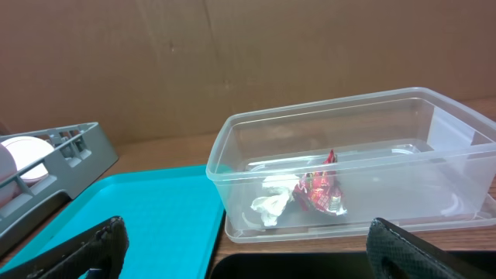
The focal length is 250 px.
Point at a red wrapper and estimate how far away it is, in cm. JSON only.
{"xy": [318, 194], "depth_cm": 28.1}
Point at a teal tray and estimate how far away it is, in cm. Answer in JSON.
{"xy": [166, 201], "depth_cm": 42.9}
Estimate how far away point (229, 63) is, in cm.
57.4
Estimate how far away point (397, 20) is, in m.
0.492
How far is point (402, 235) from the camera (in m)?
0.076
